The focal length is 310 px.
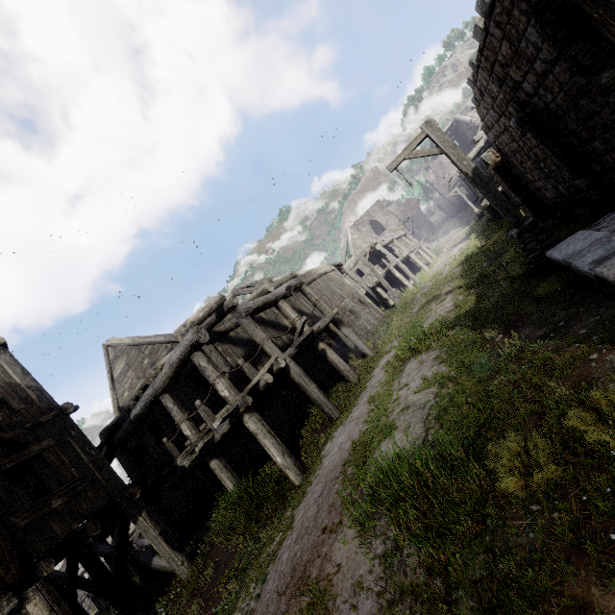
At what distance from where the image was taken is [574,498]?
109 inches

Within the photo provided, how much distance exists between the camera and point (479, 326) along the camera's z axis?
766cm

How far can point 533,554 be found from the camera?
2.65 m

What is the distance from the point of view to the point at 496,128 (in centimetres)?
1052

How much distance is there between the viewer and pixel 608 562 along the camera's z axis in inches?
92.2

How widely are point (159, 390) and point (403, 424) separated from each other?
7390 millimetres

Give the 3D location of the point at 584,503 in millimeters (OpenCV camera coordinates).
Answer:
(2446, 1725, 2713)

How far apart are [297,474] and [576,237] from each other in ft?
26.2

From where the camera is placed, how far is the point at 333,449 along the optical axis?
23.7ft

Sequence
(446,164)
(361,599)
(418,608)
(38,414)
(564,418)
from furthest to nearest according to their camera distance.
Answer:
(446,164) > (38,414) > (564,418) > (361,599) > (418,608)

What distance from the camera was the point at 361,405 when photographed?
330 inches

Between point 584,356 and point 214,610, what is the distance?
747 cm

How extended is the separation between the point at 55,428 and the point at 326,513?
7311 millimetres

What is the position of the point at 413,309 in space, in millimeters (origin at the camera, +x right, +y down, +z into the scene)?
(5050, 114, 14625)

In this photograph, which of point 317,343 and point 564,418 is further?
point 317,343

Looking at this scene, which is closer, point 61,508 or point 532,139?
point 61,508

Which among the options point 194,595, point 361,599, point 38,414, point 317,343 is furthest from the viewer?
point 317,343

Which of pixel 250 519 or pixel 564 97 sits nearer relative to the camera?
pixel 564 97

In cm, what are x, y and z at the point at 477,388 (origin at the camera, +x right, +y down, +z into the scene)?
(286, 137, 519)

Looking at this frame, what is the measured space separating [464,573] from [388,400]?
461 centimetres

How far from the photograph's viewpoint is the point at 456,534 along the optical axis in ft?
10.3

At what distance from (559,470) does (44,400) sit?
1073cm

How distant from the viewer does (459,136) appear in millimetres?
39531
